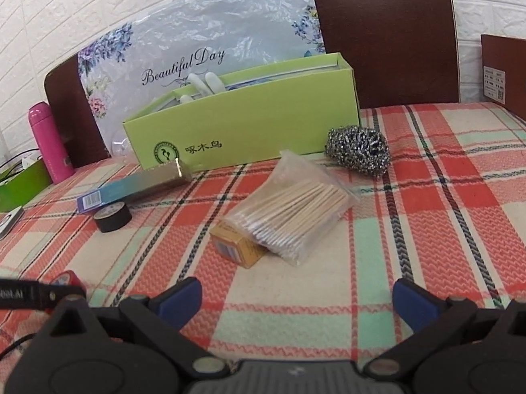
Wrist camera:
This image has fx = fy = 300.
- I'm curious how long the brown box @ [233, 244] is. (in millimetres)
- 39 millimetres.
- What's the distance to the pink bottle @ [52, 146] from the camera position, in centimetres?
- 49.4 centimetres.
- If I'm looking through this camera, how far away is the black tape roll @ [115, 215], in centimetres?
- 27.6 centimetres.
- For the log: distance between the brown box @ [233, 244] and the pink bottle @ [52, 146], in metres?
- 0.613 metres.
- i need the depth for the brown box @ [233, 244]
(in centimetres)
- 19.0 centimetres.
